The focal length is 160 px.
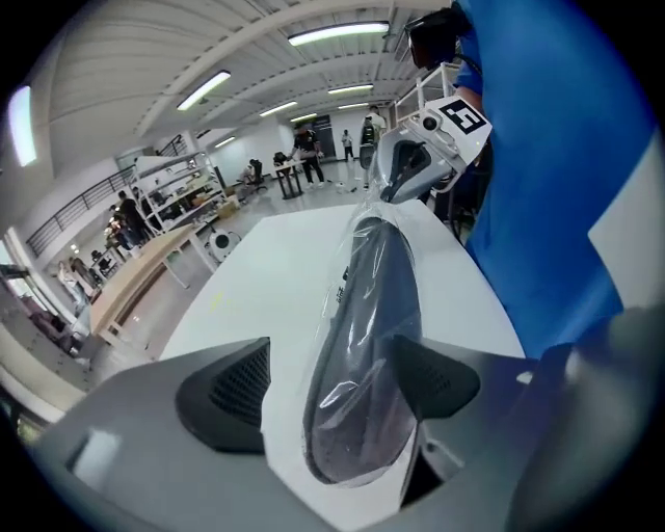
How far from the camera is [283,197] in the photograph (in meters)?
3.681

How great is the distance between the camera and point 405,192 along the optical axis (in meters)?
0.153

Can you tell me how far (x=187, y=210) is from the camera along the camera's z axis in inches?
106.30

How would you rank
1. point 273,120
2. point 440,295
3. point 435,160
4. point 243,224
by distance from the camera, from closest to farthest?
point 435,160, point 440,295, point 243,224, point 273,120

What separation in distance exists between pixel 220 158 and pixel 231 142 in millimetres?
702

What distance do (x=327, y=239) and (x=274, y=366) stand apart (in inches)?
11.26

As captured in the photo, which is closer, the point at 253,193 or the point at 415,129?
the point at 415,129

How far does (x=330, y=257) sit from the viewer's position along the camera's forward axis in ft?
1.052

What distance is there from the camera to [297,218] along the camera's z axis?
20.15 inches

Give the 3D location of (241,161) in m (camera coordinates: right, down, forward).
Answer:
(-3.364, -3.807, 4.880)

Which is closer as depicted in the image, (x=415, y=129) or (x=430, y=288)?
(x=415, y=129)

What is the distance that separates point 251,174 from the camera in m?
4.468

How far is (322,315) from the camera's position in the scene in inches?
8.66

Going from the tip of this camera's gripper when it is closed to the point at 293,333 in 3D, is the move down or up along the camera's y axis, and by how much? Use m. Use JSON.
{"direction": "down", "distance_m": 0.048}

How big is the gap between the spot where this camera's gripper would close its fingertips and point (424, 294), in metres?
0.166

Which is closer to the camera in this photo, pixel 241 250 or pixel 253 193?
pixel 241 250

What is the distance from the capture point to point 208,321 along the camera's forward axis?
0.787ft

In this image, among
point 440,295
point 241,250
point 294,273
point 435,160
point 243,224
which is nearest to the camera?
point 435,160

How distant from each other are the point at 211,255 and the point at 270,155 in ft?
17.191

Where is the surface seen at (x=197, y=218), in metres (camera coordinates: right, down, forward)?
(-3.237, -1.050, 3.087)

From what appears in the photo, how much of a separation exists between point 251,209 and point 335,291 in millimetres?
4057

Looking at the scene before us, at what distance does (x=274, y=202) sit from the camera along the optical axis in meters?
3.586

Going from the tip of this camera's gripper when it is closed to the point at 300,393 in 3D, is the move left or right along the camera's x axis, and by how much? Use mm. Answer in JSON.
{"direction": "left", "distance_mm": 41}

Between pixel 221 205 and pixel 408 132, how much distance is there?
4488 mm

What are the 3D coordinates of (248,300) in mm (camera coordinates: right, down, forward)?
(-151, 73, 267)

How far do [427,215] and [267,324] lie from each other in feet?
1.527

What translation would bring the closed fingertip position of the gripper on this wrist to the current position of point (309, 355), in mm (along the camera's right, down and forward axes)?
(-34, 65, 68)
